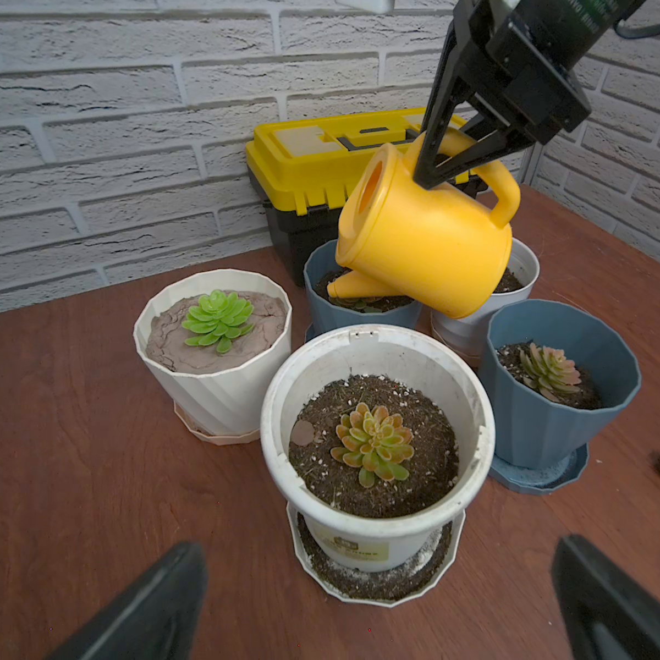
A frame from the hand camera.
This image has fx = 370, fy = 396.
Would you mind estimating how wide the small white pot at (344, 530) is? Roughly is fine.
Answer:
16 cm
Tell me the distance between the succulent at (374, 436) and the handle at (502, 216). Roughly is fine.
Answer:
19 cm
In this image, which is closer: the handle at (502, 216) or the small white pot at (344, 530)?
Answer:
the small white pot
depth of the yellow watering can
Roughly is fine.
Answer:
28 cm
Work out how far the succulent at (374, 436) is from the camera's viewpoint. Roughly is fine.
Answer:
28 cm
